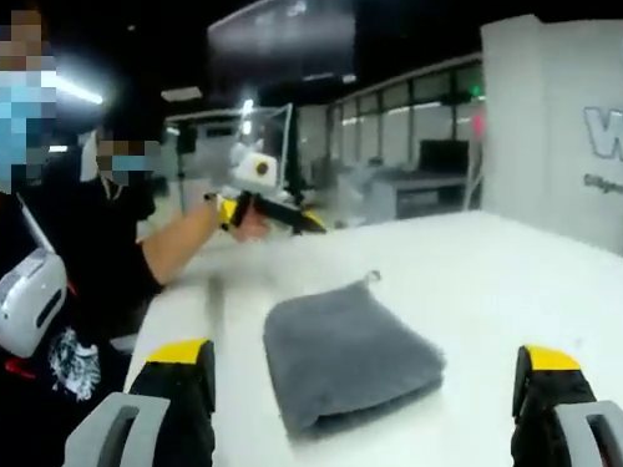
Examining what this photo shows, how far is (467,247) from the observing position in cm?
61.7

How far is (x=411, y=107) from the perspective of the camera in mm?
3912

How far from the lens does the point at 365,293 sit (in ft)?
1.145

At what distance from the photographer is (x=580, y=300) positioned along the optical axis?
29.3cm

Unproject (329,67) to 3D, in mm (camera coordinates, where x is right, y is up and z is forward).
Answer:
(29, 409, 561)

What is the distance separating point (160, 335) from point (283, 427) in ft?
0.844

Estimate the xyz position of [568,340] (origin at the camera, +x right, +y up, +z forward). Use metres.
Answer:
(0.368, -0.168, 0.224)

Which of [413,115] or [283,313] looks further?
[413,115]

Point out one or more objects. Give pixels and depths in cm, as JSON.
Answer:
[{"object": "desk", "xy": [527, 290], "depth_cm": 37.5}, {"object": "towel", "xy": [347, 349], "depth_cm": 25.2}]

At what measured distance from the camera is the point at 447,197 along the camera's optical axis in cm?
243.9

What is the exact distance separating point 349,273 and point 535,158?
241.4 cm

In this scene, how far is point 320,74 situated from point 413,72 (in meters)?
4.209

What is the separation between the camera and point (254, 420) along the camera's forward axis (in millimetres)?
221

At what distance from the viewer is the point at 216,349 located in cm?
33.2

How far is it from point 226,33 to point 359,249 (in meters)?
0.867

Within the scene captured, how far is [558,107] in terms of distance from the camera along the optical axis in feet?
4.560

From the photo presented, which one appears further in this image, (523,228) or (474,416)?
(523,228)

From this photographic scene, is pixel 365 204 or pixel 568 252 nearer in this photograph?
pixel 568 252
